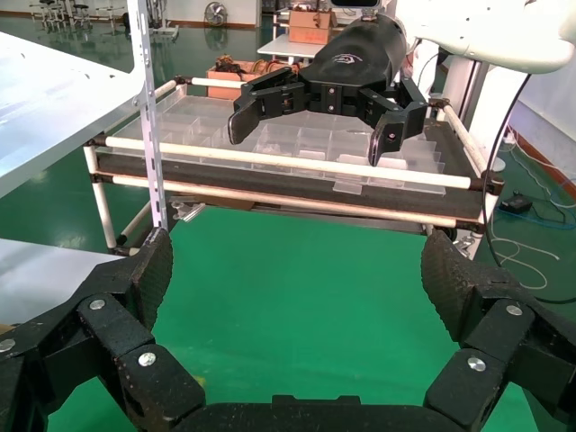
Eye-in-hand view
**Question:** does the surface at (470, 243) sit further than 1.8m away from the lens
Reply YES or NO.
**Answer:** NO

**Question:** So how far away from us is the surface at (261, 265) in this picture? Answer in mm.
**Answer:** 719mm

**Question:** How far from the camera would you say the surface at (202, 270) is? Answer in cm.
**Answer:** 69.4cm

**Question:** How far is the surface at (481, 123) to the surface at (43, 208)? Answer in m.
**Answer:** 2.354m

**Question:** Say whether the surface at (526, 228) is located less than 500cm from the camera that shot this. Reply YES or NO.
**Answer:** YES

